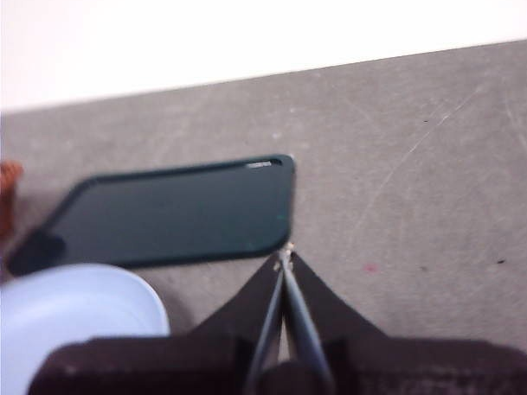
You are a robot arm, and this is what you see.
(1) Vertically, in the tool's frame, how far is it from the tool tip's line to the plate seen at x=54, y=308 in cm?
Solution: Seen from the wrist camera, the plate sits off the gripper axis vertically, at 13.1 centimeters down.
(2) Should the TCP slide left or right to align with the plate?
Solution: With the gripper as reference, the plate sits to the left.
(3) Report the distance the plate lies ahead of the fingertips along the gripper's heading. Report lengths in cm.
Solution: Measured along the approach axis, the fingertips are short of the plate by 15.2 centimeters.
